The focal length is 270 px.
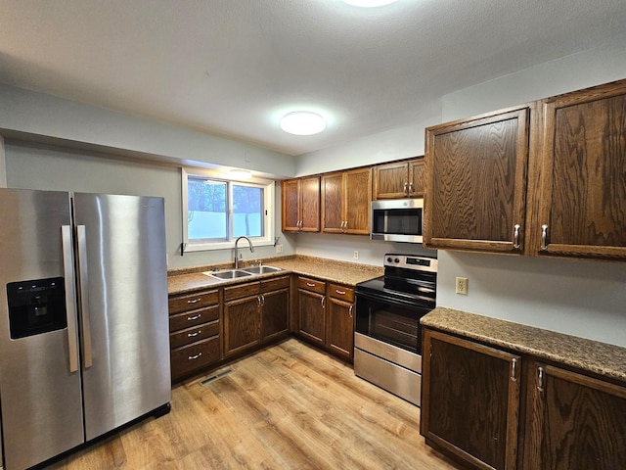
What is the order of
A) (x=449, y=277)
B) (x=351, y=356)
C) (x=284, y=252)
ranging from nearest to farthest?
(x=449, y=277)
(x=351, y=356)
(x=284, y=252)

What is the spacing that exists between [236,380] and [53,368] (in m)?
1.42

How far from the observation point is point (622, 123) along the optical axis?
123 cm

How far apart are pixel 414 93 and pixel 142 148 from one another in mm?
2405

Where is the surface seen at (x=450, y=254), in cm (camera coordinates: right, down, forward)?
(105, 15, 205)

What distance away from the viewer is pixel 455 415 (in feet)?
5.49

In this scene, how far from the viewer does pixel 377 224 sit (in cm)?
289

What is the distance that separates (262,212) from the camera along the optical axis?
13.4 ft

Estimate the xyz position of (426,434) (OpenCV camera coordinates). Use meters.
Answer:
(0.76, 1.33, 1.78)

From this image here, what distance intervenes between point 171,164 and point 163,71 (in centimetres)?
147

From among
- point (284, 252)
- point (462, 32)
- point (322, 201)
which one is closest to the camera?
point (462, 32)

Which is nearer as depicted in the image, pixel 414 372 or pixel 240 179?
pixel 414 372

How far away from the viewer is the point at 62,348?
65.4 inches

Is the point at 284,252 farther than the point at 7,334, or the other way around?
the point at 284,252

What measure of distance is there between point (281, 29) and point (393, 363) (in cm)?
256

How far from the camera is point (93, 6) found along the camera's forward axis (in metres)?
1.19

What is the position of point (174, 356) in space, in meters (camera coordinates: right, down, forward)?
(-1.28, 1.12, 2.46)

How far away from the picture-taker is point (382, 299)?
2430mm

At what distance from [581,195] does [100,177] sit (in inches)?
143

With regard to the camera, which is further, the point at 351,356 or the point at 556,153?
the point at 351,356

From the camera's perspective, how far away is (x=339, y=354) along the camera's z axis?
291 cm

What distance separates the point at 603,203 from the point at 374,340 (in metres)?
1.88

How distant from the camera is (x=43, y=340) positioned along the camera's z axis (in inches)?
63.2
